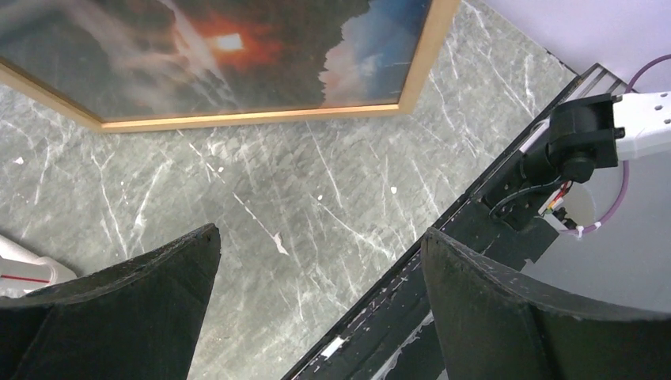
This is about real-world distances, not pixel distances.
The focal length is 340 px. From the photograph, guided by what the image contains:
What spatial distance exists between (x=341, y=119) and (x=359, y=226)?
0.553ft

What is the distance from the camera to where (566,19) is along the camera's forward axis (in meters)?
0.62

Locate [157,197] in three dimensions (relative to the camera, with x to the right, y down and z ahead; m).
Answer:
(-0.233, 0.007, 0.449)

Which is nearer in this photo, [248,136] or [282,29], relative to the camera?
[282,29]

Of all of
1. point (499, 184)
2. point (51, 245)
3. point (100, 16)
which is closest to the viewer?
point (100, 16)

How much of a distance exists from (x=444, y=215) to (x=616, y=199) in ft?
0.93

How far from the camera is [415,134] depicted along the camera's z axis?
530 mm

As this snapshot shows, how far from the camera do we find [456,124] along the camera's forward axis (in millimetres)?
546

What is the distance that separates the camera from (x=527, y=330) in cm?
6.8

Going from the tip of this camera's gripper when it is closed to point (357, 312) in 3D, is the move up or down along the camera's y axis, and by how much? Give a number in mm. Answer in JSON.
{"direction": "down", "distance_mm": 133}

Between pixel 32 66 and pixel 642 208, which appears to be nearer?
pixel 32 66

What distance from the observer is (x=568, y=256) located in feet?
1.58

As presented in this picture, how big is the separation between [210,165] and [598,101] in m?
0.49

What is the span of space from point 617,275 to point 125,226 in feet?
2.21

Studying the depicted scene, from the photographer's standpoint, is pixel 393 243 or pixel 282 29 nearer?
pixel 282 29

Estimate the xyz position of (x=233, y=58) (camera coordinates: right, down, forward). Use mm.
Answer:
(-98, -129, 327)

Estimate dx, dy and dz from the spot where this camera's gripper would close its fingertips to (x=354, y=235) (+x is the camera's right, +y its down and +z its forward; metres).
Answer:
(0.032, 0.041, 0.312)

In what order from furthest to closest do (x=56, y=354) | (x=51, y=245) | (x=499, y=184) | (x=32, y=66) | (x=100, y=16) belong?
(x=499, y=184) > (x=51, y=245) > (x=32, y=66) > (x=100, y=16) > (x=56, y=354)

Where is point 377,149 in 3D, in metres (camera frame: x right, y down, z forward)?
(0.064, -0.064, 0.513)

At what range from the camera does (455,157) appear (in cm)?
52.4

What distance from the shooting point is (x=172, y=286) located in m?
0.10

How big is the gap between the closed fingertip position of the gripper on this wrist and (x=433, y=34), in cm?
23.3

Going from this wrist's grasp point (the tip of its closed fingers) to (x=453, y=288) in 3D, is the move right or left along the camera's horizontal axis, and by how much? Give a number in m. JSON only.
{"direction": "right", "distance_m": 0.044}

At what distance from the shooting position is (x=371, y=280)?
442mm

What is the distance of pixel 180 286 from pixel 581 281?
54.4 cm

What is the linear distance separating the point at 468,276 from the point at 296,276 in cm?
35.7

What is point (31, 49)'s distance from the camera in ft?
0.99
